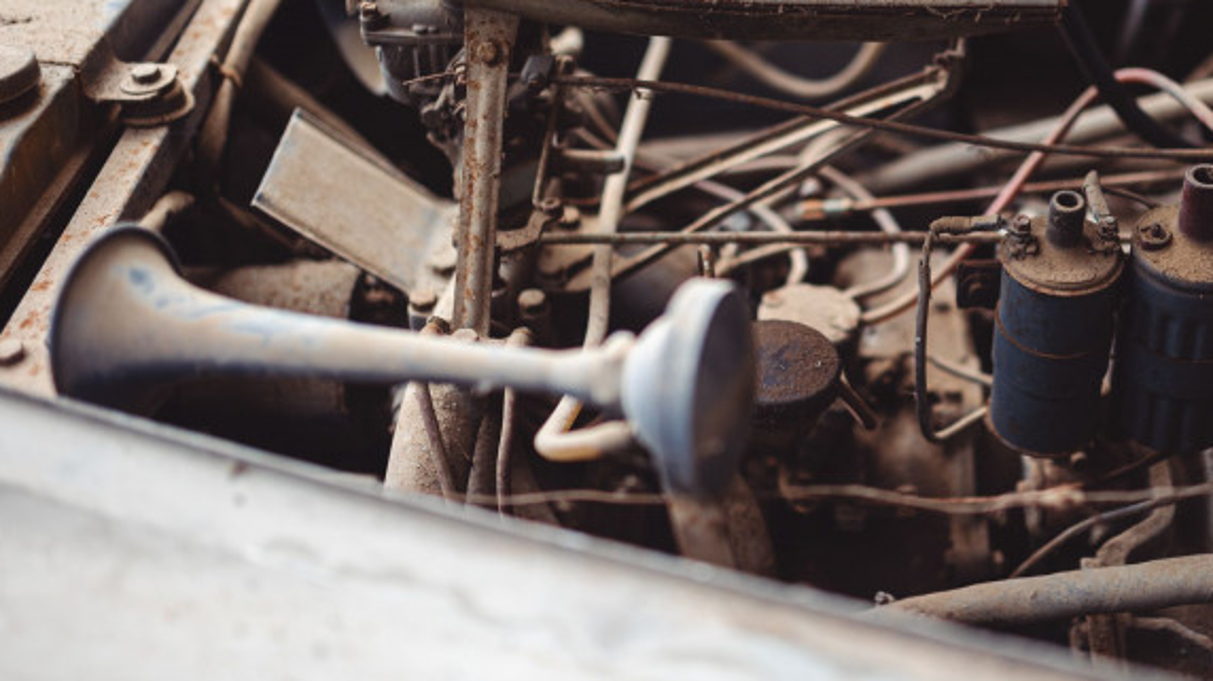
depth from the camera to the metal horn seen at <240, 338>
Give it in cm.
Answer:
68.4 cm, roughly.
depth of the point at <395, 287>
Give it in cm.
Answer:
100.5 cm, roughly.
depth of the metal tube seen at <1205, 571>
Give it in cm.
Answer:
83.5 cm, roughly.
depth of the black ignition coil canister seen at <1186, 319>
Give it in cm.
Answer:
85.0 cm, roughly.
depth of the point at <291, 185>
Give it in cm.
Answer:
98.0 cm, roughly.
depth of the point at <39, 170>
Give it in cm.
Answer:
91.6 cm, roughly.
